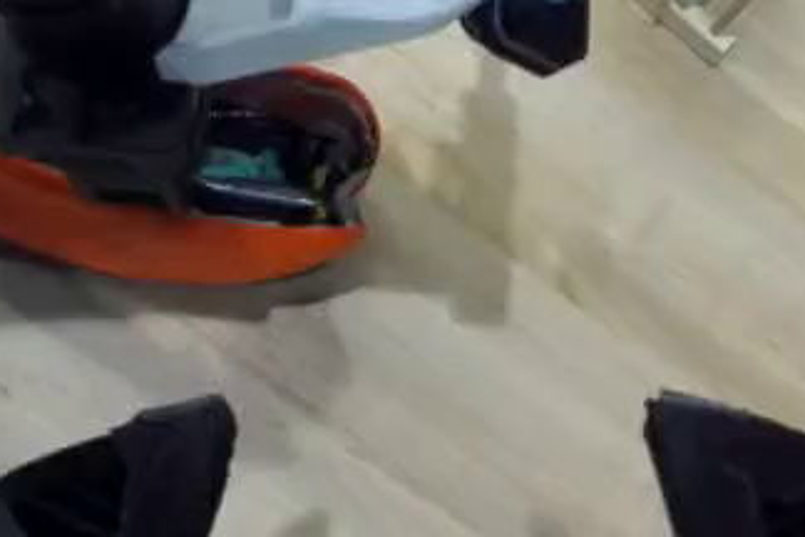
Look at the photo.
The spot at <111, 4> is 23.6 centimeters above the tabletop.
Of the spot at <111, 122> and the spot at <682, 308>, the spot at <111, 122> is higher.
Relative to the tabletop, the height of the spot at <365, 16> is 24.5 centimeters.
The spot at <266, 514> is 0.0 centimeters above the tabletop.
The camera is 46.8 centimeters above the tabletop.
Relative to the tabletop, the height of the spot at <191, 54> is 21.3 centimeters.
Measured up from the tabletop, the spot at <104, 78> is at 19.8 centimeters.
